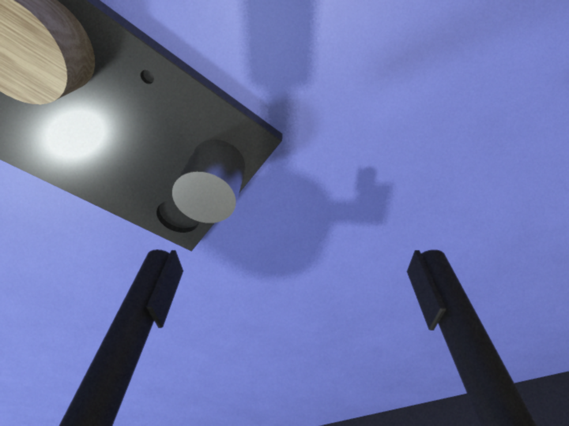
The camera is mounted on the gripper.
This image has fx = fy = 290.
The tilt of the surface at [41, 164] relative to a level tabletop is 0°.
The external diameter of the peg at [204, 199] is 33 mm.
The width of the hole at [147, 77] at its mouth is 7 mm.
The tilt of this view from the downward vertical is 39°.
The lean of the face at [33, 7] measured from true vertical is 0°.
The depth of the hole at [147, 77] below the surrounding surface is 4 mm.
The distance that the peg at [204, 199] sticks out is 37 mm.
